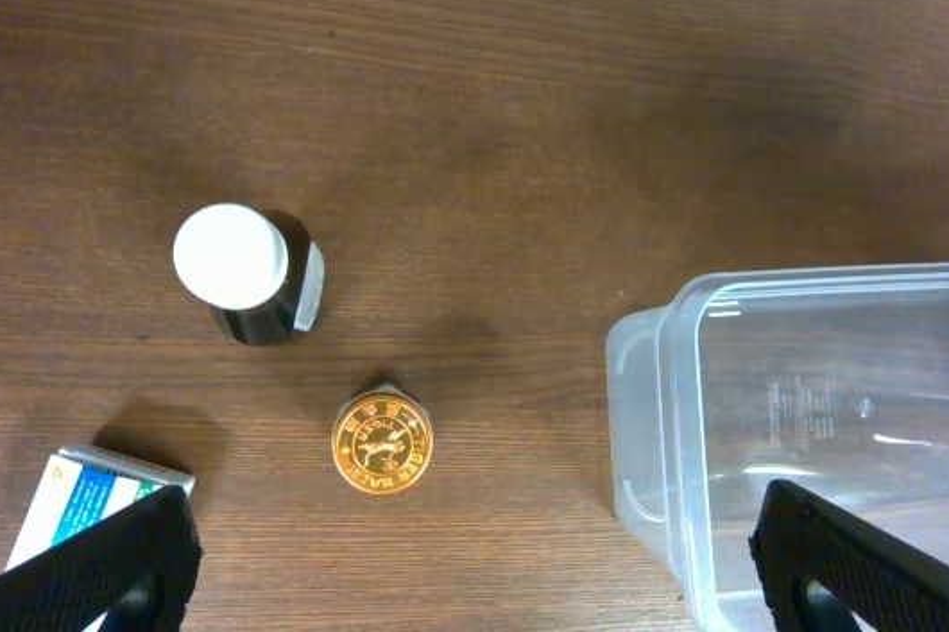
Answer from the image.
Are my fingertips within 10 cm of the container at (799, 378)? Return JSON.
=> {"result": false}
